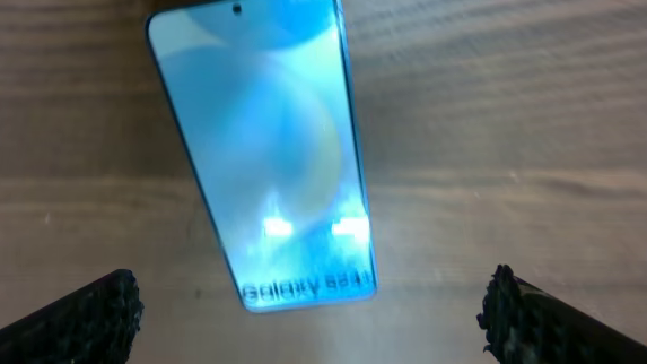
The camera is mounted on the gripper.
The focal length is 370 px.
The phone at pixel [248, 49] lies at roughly 137 mm from the camera.
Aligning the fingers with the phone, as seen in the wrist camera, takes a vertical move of 49 mm up.
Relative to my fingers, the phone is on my left.
